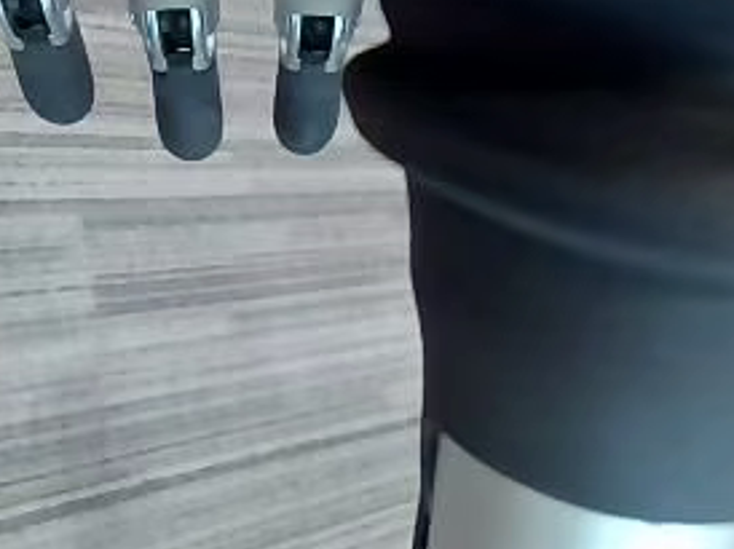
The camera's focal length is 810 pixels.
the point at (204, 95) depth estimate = 6.8 in
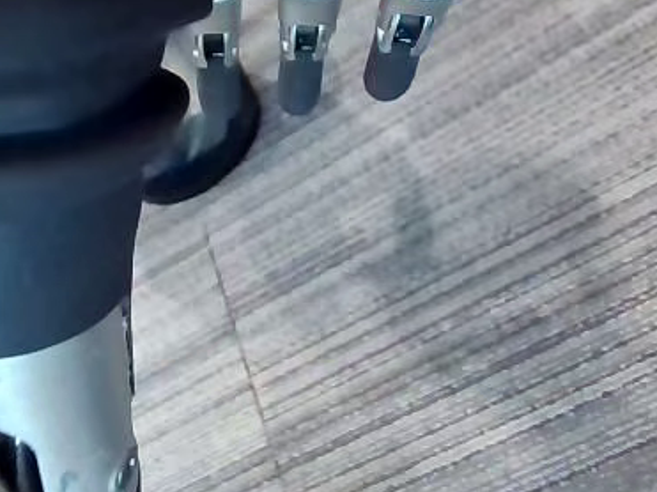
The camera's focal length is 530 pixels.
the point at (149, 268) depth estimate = 17.1 in
